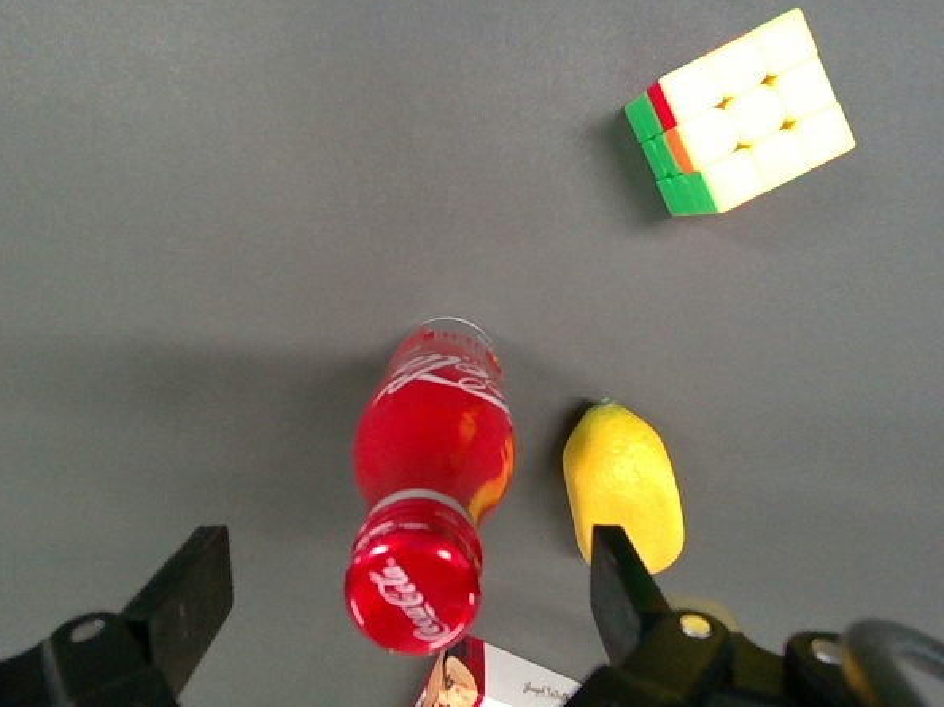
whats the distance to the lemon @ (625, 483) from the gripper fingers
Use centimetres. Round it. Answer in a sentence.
The distance separating the lemon @ (625, 483) from the fingertips is 14 centimetres.
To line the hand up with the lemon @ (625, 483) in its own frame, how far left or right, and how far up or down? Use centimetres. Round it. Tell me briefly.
Shift 9 centimetres to the right and 3 centimetres down.
